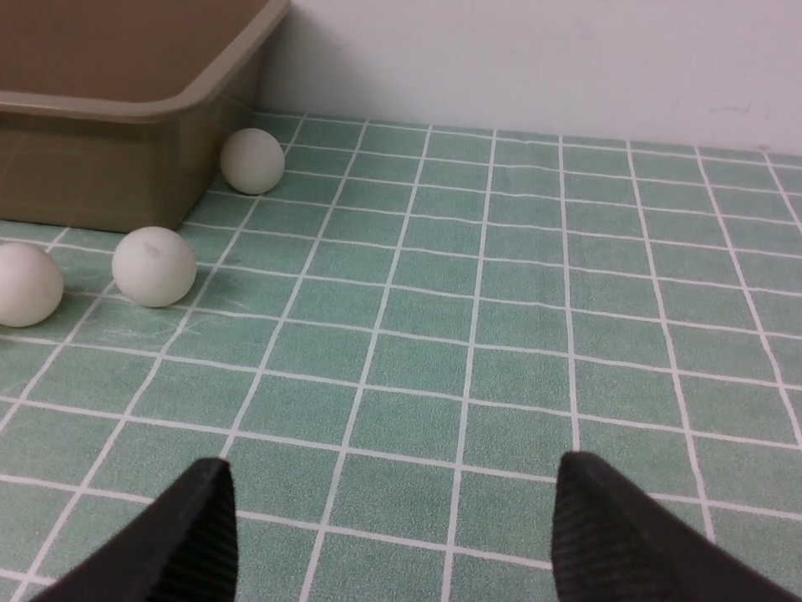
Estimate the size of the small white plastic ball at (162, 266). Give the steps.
Actual span ≈ 3.9 cm
Endpoints: (112, 266), (195, 266)
Apparent span = 195 - 112 = 83 px
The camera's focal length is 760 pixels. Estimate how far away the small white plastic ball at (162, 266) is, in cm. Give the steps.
Distance = focal length × actual span / apparent span = 760 × 3.9 / 83 = 35.7 cm
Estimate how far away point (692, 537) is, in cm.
9.0
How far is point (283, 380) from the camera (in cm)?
33.6
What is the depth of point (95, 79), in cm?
58.4
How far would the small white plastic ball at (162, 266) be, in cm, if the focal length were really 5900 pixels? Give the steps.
Distance = focal length × actual span / apparent span = 5900 × 3.9 / 83 = 277.2 cm
